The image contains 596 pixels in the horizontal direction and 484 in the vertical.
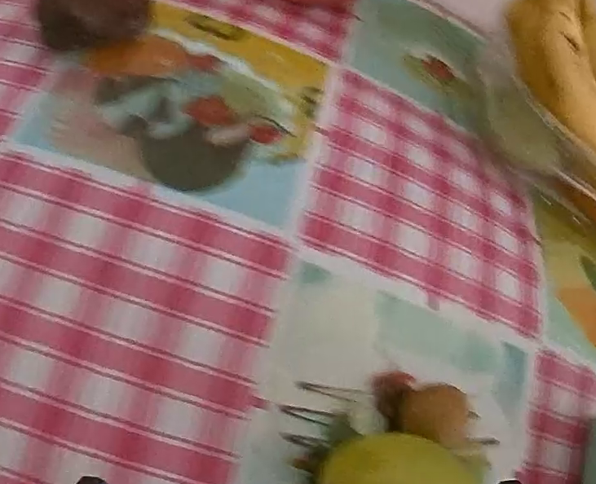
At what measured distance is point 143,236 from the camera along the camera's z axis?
174mm

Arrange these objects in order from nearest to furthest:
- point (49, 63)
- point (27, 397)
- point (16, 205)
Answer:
point (27, 397)
point (16, 205)
point (49, 63)

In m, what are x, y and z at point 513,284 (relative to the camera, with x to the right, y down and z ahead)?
(0.103, 0.017, 0.224)

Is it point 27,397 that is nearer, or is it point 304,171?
point 27,397

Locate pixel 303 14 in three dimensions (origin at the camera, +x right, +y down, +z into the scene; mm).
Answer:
(3, -139, 281)

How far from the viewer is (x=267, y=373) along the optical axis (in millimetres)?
167

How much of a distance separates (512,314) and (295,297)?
10.6cm

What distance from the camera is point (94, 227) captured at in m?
0.17

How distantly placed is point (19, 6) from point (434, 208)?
230mm

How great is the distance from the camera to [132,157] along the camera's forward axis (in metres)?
0.19

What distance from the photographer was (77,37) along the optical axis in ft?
0.61

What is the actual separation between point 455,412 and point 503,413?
0.05 meters

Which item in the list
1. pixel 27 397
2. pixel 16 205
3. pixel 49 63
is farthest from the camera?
pixel 49 63

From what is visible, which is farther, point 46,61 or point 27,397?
point 46,61

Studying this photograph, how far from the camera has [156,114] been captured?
0.653ft

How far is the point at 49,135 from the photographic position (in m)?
0.18

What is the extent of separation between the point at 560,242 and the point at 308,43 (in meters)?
0.18

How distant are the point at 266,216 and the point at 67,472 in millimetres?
117

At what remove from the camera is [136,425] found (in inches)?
5.66

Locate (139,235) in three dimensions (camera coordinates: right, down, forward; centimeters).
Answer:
(-5.6, -0.3, 17.3)

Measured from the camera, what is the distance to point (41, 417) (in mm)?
134

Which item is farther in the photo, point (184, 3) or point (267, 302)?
point (184, 3)

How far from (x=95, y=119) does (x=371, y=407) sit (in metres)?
0.16
